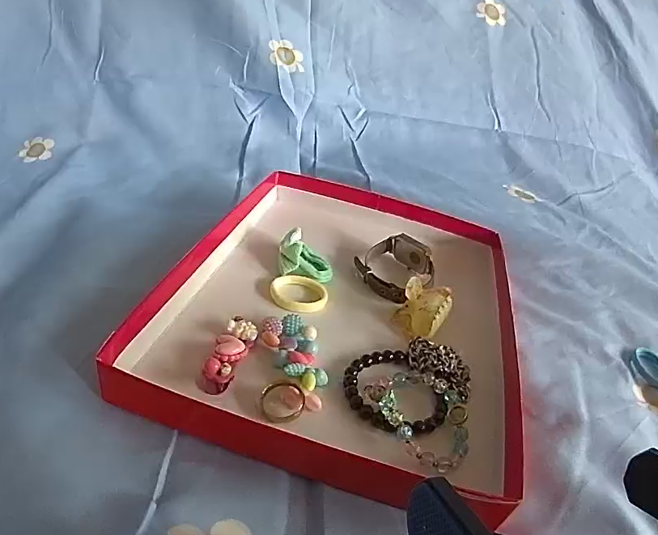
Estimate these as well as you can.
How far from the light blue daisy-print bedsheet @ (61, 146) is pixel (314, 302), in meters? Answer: It's about 0.401 meters.
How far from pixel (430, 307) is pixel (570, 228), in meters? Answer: It's about 0.289 meters.
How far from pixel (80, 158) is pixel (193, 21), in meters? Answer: It's about 0.222 meters.
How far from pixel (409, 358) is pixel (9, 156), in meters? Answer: It's about 0.515 meters.
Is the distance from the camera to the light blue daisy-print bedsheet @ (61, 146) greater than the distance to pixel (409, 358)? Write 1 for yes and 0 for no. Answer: 1
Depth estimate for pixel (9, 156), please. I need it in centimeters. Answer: Around 50.5 centimeters.
